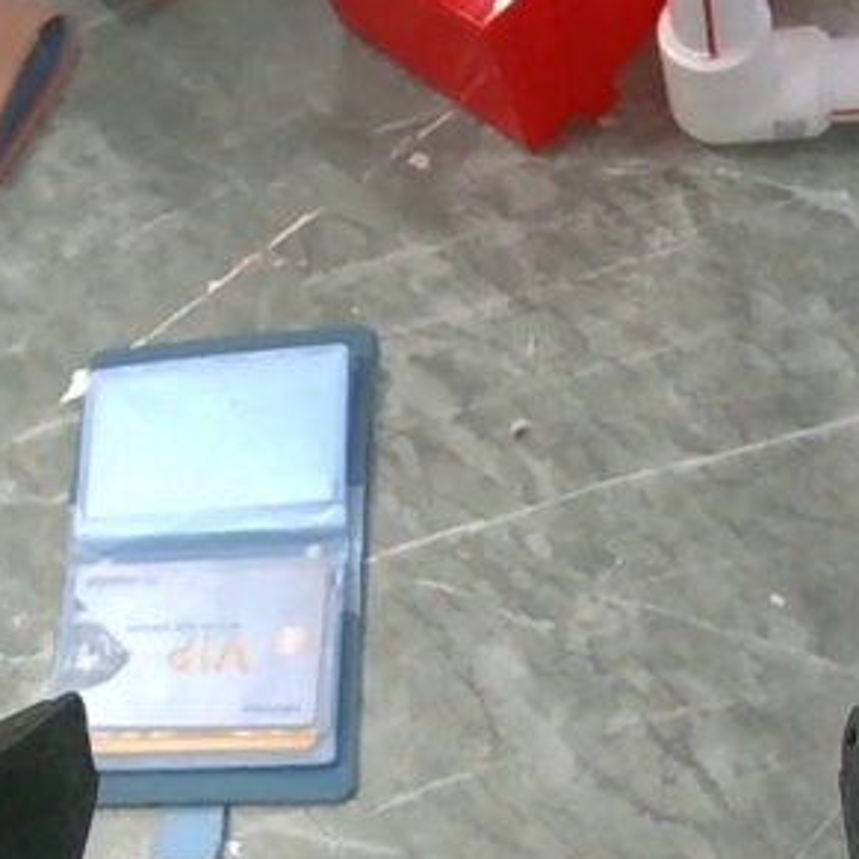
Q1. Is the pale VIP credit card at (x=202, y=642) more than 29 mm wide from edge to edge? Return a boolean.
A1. true

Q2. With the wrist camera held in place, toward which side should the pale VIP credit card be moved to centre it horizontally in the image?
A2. right

